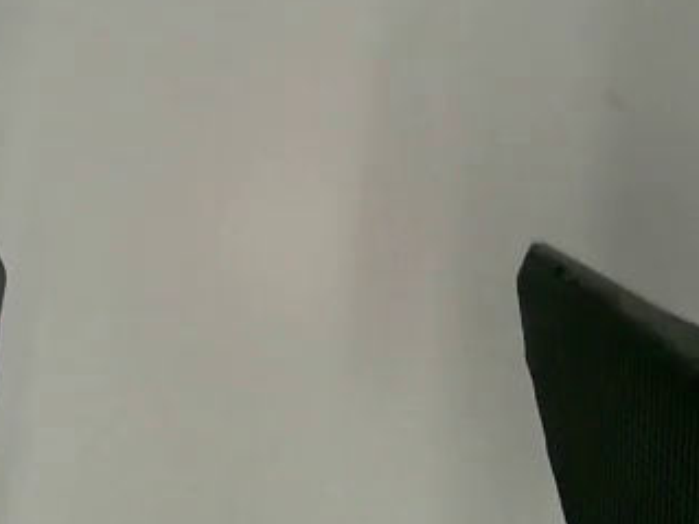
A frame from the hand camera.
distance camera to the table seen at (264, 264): 427 mm
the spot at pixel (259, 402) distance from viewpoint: 412 mm
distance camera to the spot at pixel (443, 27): 406 mm
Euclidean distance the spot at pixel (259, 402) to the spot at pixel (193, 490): 57 mm
